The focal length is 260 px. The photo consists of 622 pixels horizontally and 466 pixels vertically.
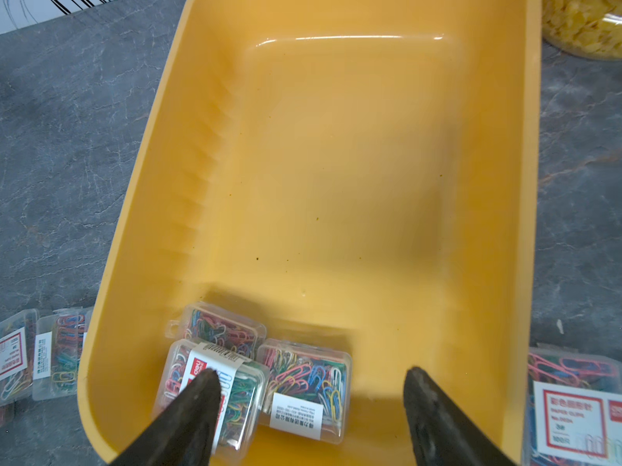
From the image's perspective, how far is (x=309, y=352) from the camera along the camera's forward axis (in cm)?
19.0

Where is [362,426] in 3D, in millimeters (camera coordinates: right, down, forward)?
(37, 131, 189)

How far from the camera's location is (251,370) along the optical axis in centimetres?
16.9

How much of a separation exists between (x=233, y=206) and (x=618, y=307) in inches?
11.55

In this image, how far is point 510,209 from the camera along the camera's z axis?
5.55 inches

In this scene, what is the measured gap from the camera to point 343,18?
227 millimetres

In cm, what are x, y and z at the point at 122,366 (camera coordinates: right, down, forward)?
(-13.4, 8.8, 18.5)

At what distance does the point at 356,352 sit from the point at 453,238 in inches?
4.33

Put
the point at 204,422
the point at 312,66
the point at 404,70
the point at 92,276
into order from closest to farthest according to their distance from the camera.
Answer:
the point at 204,422 < the point at 404,70 < the point at 312,66 < the point at 92,276

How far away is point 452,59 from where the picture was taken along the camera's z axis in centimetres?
21.8

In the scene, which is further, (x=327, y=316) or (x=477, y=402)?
(x=327, y=316)

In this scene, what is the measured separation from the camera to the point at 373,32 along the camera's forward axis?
231mm

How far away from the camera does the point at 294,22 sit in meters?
0.239

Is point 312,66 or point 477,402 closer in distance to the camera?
point 477,402

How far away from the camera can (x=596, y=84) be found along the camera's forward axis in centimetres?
20.1

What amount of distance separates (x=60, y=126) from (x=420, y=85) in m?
0.417

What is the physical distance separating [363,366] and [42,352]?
28.3 centimetres

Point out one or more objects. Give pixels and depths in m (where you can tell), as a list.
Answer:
- yellow storage box [350, 181]: 0.223 m
- labelled case [189, 374]
